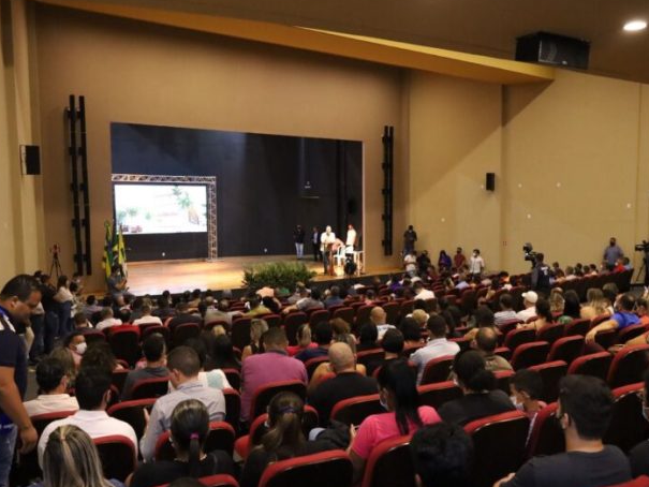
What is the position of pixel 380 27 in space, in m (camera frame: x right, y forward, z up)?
(0.47, 5.44, 1.80)

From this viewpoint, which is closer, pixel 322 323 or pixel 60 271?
pixel 322 323

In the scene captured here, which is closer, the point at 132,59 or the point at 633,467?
the point at 633,467

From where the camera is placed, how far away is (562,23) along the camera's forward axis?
5.18m

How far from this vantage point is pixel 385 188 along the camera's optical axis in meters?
19.6

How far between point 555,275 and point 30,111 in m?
11.4

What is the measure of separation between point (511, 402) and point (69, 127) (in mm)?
12930

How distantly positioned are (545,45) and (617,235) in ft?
40.3

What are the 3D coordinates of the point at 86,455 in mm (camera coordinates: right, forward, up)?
(-854, 2332, -762)

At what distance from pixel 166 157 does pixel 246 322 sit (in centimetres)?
1288

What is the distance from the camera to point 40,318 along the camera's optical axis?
8.98 m

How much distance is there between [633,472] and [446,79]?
17.8 m

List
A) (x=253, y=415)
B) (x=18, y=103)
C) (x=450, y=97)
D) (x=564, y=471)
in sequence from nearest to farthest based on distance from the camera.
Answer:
(x=564, y=471) → (x=253, y=415) → (x=18, y=103) → (x=450, y=97)

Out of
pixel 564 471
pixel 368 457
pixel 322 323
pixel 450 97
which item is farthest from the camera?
pixel 450 97

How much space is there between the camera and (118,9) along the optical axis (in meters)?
13.3

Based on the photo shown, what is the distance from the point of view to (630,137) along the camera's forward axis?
16.2 metres

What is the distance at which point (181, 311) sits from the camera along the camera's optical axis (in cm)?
823

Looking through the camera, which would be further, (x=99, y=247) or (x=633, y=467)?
(x=99, y=247)

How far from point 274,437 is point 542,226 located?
16.2 m

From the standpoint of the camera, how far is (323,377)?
4330 mm

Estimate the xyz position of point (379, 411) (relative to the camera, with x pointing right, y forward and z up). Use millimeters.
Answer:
(313, 3638, -958)

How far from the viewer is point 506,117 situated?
60.0ft

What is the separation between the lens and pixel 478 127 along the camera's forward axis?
18.7m
